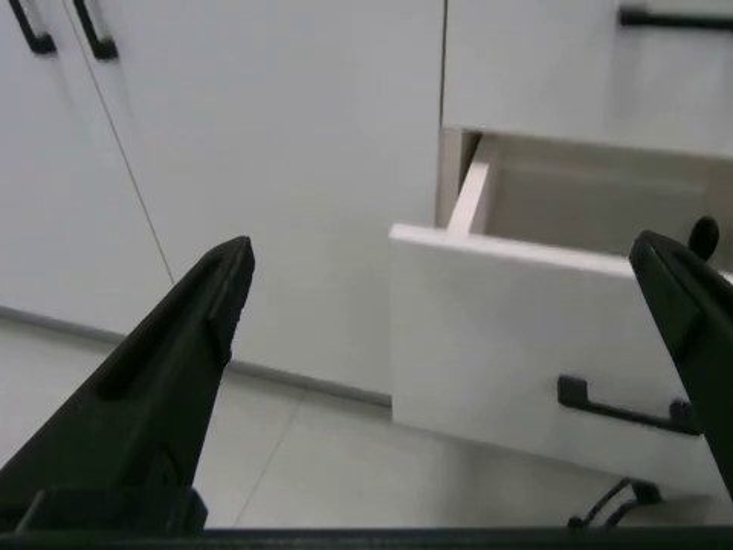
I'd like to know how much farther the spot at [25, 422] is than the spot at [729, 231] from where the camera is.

32.5 cm

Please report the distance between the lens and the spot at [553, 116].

41.8 cm

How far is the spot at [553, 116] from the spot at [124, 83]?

43.9 cm

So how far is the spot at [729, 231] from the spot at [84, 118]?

74.6 cm

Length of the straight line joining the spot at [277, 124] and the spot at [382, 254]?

17.7 cm

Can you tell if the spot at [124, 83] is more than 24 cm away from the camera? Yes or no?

yes

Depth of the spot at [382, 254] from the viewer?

56.8 cm

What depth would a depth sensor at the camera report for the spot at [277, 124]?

51.3 cm

